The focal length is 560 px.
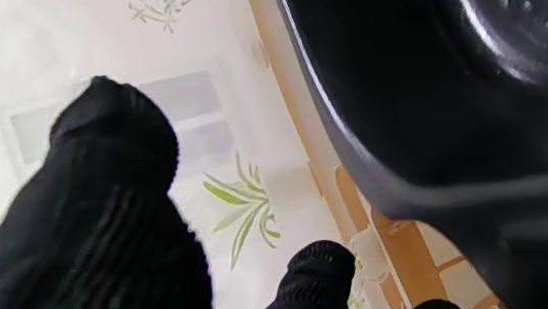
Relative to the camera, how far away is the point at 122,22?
0.468m

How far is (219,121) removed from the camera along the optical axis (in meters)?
0.480

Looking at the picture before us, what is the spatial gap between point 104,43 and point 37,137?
3.33 inches

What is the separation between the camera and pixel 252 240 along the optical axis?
46.9cm

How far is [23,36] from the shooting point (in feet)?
1.451

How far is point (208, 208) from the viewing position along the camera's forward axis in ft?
1.512

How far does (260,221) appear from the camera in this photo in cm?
47.4

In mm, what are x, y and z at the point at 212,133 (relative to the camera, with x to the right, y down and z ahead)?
(-47, -18, 475)

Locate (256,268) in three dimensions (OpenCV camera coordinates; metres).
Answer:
(-0.010, 0.088, 0.465)

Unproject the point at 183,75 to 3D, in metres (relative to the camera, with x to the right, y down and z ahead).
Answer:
(-0.071, -0.065, 0.477)

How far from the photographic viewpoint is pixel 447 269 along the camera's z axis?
561 millimetres

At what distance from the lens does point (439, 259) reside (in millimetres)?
561

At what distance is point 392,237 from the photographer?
545 millimetres
